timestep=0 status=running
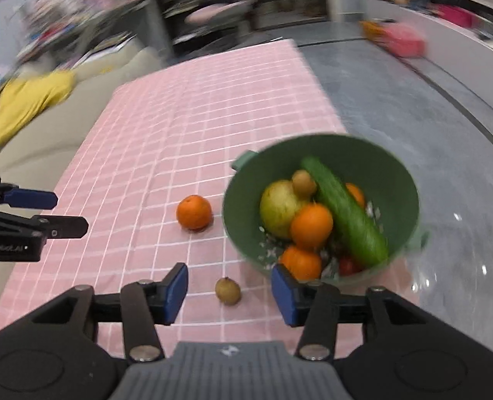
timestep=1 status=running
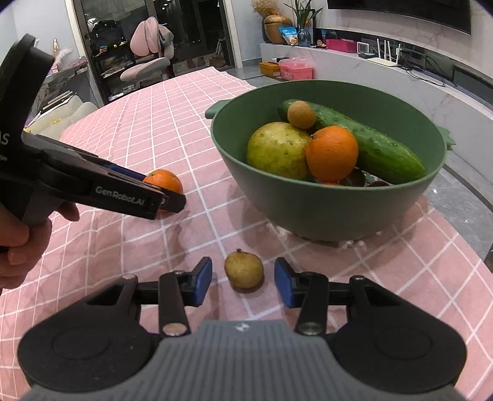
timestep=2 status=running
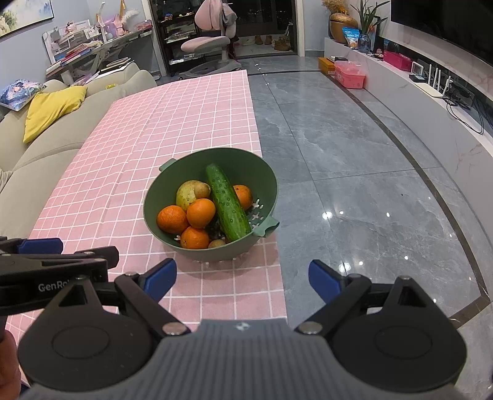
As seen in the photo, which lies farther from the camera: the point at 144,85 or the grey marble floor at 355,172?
point at 144,85
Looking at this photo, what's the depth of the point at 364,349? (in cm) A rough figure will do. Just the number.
4
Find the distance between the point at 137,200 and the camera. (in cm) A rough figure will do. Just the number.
45
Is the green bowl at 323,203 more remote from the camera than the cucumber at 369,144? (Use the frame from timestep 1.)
No
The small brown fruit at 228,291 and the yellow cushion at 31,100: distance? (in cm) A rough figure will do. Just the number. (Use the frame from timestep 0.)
134
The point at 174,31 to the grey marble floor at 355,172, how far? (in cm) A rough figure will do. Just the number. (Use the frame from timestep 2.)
259
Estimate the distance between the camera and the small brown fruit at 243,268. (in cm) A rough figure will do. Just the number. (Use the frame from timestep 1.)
15
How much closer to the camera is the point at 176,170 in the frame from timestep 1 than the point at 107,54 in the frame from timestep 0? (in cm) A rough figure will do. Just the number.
100
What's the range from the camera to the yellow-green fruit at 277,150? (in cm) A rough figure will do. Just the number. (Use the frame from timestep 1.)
19
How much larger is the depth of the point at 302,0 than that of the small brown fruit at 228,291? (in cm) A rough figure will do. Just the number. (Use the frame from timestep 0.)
288
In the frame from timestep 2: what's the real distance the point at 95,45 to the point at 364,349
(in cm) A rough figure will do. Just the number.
207
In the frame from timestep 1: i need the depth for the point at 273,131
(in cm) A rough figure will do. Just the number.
19
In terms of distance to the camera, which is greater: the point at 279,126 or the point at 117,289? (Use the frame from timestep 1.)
point at 279,126
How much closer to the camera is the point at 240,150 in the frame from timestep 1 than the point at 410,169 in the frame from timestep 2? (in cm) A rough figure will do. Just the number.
76
